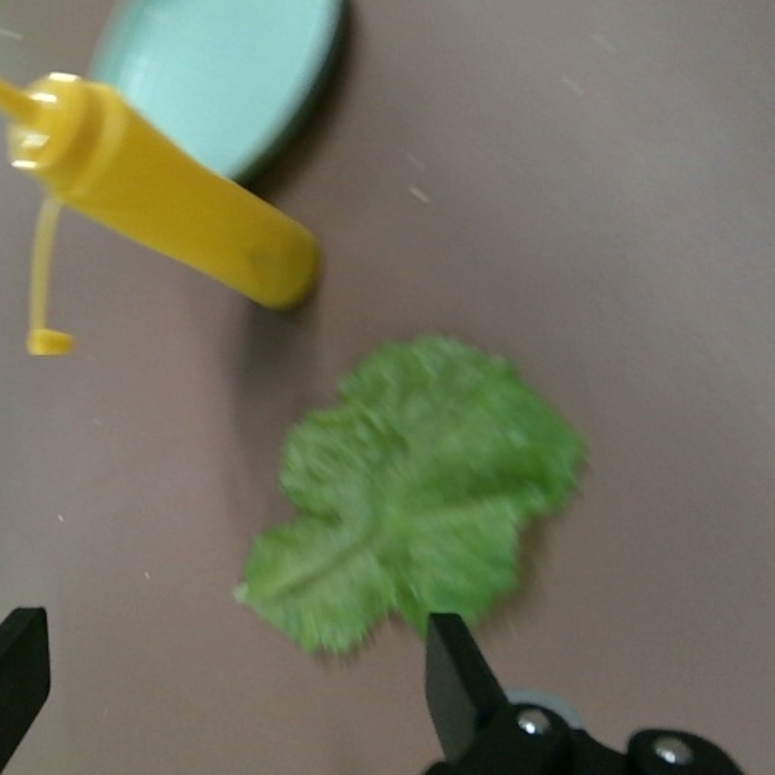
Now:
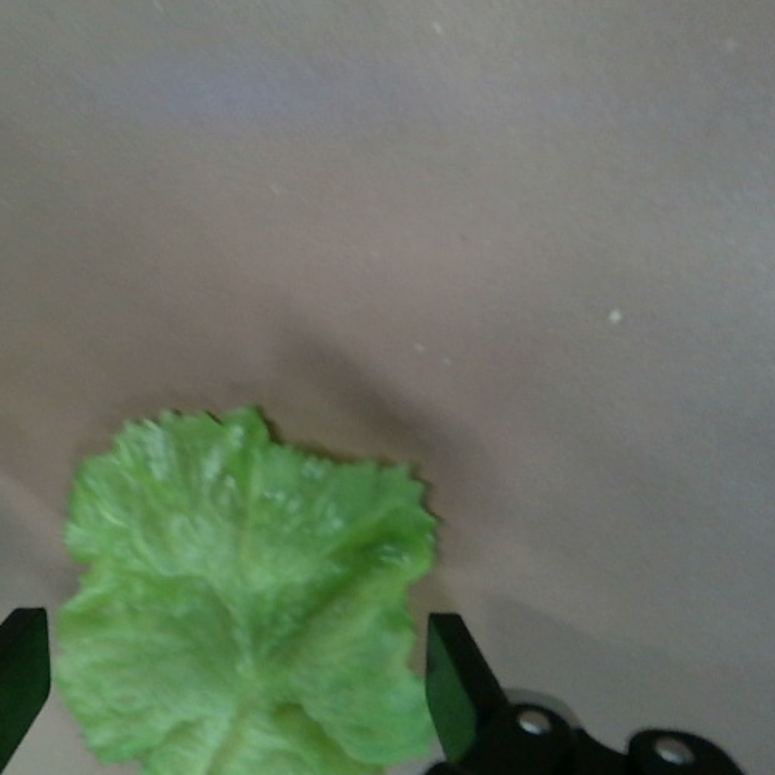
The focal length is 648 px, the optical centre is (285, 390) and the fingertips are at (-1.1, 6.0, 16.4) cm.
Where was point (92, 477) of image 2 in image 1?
[388, 350]
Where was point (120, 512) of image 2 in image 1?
[395, 375]
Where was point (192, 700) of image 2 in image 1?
[353, 496]
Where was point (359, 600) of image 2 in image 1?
[492, 503]
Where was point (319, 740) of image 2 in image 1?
[401, 591]
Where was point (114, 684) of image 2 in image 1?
[319, 457]
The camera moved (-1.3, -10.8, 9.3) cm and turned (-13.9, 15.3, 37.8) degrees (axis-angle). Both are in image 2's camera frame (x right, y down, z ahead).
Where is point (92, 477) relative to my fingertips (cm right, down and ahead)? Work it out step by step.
Match in image 1: (388, 350)
Lens distortion: small
Corrected for the turn = (388, 350) rotated by (13.9, -15.3, -37.8) degrees = (125, 196)
Parallax in y = 196 - 477 = -281 px
Pixels from centre = 196 - 390 = -194 px
Depth = (focal length * move down - pixels from centre * move ahead) / parallax = (648 * (-10.8) - (-194) * 9.3) / (-281) = (-6998.4 - (-1804.2)) / (-281) = -5194.2 / (-281) = 18.5 cm
Right of the camera = (x - centre x) * depth / focal length = (92 - 285) * 18.5 / 648 = -5.5 cm
Down from the camera = (y - centre y) * depth / focal length = (477 - 390) * 18.5 / 648 = 2.5 cm
Offset = (right, down, depth) - fingertips = (-5.5, 2.5, 18.5) - (-1.1, 6.0, 16.4) = (-4.4, -3.5, 2.1) cm
Would the fingertips close on that exact spot? no
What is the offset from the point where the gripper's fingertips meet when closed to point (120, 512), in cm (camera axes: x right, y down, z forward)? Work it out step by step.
Match in image 1: (395, 375)
Lens distortion: small
Corrected for the turn = (395, 375) rotated by (13.9, -15.3, -37.8) degrees = (148, 214)
Parallax in y = 214 - 512 = -298 px
Pixels from centre = 214 - 390 = -176 px
Depth = (focal length * move down - pixels from centre * move ahead) / parallax = (648 * (-10.8) - (-176) * 9.3) / (-298) = (-6998.4 - (-1636.8)) / (-298) = -5361.6 / (-298) = 18.0 cm
Right of the camera = (x - centre x) * depth / focal length = (120 - 285) * 18.0 / 648 = -4.6 cm
Down from the camera = (y - centre y) * depth / focal length = (512 - 390) * 18.0 / 648 = 3.4 cm
Offset = (right, down, depth) - fingertips = (-4.6, 3.4, 18.0) - (-1.1, 6.0, 16.4) = (-3.5, -2.6, 1.6) cm
Would the fingertips close on that exact spot? no
